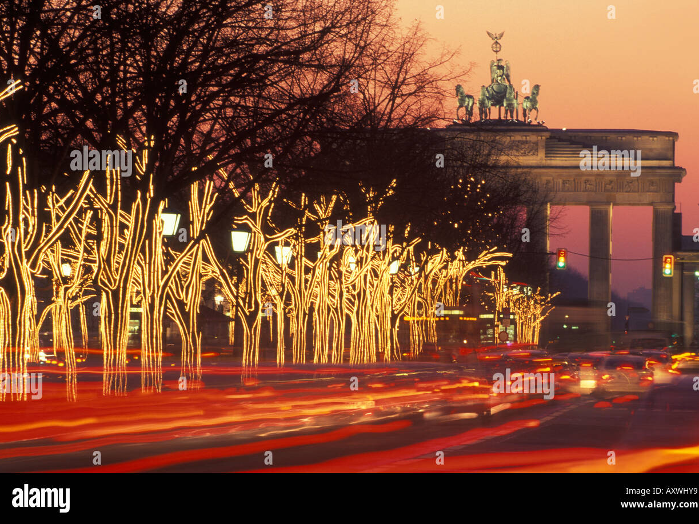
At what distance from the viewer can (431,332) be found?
175ft

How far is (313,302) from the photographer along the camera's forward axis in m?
44.3

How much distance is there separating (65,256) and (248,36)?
14.0 m

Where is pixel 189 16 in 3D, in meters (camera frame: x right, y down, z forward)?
(-2.35, -3.61, 18.17)

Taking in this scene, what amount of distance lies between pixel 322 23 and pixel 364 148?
15.1 ft

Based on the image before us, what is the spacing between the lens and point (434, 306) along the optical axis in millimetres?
53109

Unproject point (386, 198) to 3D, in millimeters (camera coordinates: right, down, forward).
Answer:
(702, -1210, 23357)

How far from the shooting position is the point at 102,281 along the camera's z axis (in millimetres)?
21410

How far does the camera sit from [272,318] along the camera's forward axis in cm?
5952

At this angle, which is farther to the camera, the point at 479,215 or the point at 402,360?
the point at 402,360

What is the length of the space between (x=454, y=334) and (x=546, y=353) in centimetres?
1997

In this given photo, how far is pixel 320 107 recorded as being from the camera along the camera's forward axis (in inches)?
787

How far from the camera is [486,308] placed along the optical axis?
7478 centimetres

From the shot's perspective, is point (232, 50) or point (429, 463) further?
point (232, 50)

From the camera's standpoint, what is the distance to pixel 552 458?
594 inches

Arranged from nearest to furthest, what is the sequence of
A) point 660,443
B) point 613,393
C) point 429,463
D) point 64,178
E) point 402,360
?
1. point 429,463
2. point 660,443
3. point 64,178
4. point 613,393
5. point 402,360

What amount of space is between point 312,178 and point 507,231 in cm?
4484

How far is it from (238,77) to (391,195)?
616 centimetres

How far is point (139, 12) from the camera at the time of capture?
1708 cm

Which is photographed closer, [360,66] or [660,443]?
[660,443]

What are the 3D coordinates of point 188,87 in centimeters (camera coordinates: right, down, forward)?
(-251, -272, 1923)

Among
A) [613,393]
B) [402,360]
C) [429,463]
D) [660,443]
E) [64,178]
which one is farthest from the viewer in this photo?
[402,360]

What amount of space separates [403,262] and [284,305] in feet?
31.5
